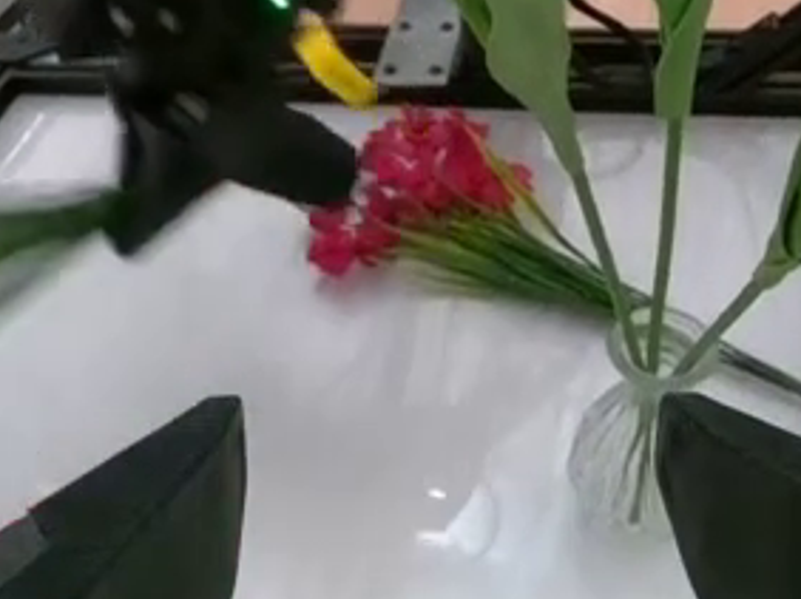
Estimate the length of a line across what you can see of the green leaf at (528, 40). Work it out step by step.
Real size: about 2.1 cm
Edge pixels: (486, 45), (570, 36)
Size in pixels = sqrt((570 - 486)^2 + (45 - 36)^2) = 84 px
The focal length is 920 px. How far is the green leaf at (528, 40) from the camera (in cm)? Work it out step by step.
Distance = focal length * real size / size in pixels = 920 * 2.1 / 84 = 23.0 cm
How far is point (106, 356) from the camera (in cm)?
50.8
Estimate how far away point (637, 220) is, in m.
0.531
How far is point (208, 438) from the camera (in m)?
0.091
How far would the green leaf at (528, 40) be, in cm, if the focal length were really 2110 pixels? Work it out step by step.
Distance = focal length * real size / size in pixels = 2110 * 2.1 / 84 = 52.8 cm
